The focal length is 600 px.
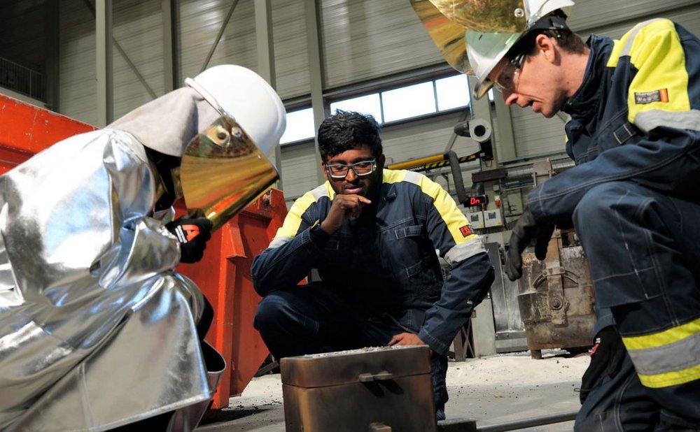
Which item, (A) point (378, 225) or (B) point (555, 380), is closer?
(A) point (378, 225)

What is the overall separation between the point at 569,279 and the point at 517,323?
1705 millimetres

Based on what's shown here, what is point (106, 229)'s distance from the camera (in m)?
1.32

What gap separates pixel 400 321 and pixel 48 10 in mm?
14679

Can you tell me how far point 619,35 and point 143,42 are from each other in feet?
31.8

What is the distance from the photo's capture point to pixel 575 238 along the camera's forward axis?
17.1 feet

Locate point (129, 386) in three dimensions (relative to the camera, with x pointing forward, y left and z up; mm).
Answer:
(1400, 516, -401)

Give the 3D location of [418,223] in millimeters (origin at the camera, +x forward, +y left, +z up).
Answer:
(2445, -282, -30)

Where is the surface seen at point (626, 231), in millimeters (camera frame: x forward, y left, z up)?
(1248, -579, -33)

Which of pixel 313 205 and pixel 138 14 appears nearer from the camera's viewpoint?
pixel 313 205

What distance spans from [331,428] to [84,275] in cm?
76

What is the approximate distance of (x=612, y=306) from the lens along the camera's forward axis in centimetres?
126

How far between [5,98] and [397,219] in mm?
1549

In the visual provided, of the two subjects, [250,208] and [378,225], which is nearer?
[378,225]

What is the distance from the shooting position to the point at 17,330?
136 centimetres

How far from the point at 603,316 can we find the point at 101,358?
4.15 ft

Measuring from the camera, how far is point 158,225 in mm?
1469

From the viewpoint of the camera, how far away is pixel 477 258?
2277mm

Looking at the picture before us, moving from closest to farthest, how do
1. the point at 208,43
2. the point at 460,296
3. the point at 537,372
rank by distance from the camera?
the point at 460,296 → the point at 537,372 → the point at 208,43

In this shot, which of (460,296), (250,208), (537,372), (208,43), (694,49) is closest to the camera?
(694,49)

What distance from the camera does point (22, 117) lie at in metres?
2.27

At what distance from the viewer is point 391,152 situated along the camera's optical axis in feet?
38.1

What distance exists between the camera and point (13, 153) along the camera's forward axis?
2227mm
